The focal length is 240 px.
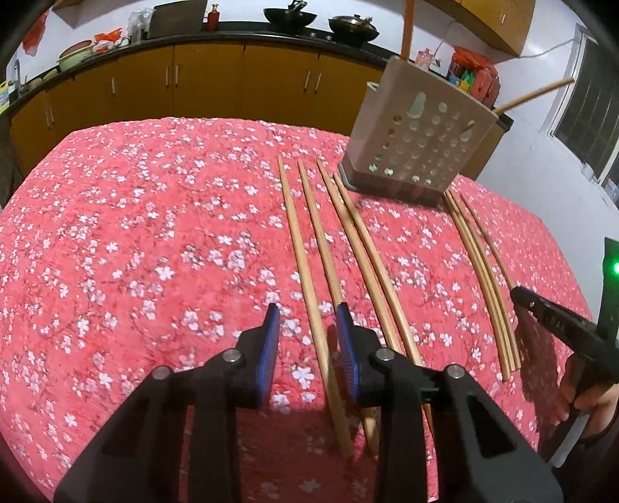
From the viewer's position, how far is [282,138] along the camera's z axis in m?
0.278

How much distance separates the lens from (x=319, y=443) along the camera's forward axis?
96 mm

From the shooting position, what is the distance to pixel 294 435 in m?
0.096

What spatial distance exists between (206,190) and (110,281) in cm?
11.4

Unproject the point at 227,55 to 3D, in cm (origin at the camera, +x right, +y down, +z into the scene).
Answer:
(-40.4, -97.6, 82.6)

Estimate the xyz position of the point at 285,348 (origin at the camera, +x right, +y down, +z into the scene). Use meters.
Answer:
(-0.013, 0.055, 0.127)

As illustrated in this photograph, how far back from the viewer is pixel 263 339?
0.090 meters

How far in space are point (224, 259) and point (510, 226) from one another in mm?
472

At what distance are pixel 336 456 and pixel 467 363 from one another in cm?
12.3

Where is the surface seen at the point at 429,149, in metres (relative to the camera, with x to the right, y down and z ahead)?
(0.120, -0.103, 0.198)

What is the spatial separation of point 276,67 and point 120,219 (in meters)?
1.196

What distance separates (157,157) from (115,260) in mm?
138

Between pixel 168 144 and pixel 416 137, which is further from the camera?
pixel 168 144

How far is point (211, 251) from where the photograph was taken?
0.508 ft

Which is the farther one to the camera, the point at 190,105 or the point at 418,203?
the point at 190,105

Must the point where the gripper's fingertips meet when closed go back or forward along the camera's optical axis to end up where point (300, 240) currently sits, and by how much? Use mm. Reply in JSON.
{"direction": "forward", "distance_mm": 45}

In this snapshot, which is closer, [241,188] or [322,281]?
[322,281]

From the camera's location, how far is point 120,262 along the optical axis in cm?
12.9

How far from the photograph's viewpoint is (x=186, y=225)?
163 millimetres

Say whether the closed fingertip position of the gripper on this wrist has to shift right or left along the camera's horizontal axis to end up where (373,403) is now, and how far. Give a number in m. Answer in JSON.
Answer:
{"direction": "right", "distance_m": 0.023}

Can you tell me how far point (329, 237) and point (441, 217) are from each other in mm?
161

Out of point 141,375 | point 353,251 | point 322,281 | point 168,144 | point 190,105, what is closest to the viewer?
point 141,375

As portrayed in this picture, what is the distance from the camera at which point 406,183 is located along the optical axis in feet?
0.773

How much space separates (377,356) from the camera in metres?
0.077

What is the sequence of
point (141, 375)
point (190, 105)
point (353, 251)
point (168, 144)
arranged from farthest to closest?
point (190, 105)
point (168, 144)
point (353, 251)
point (141, 375)

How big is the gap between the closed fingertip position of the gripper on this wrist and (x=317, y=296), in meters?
0.025

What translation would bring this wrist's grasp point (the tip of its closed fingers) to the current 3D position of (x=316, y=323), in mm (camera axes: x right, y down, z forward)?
(5, 8, 9)
